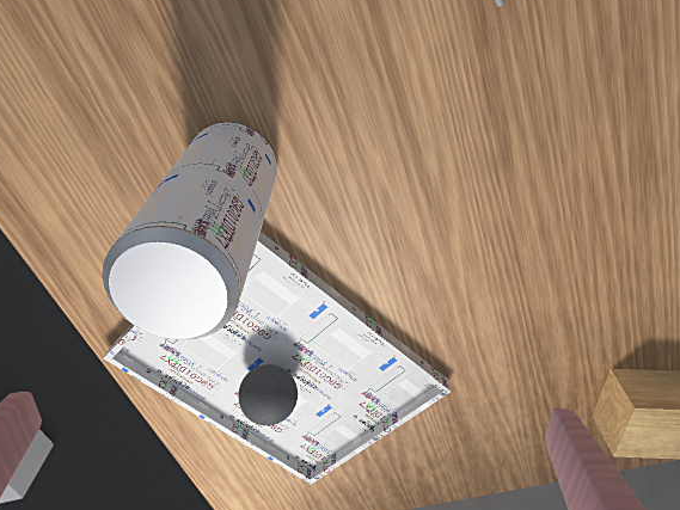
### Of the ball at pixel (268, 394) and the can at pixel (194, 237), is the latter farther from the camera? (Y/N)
N

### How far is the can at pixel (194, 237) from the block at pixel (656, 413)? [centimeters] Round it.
34 cm

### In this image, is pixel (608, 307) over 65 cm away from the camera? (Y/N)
N

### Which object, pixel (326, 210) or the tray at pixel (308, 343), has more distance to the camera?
the tray at pixel (308, 343)

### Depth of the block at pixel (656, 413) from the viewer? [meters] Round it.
0.36 m

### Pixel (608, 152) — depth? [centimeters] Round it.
31 cm

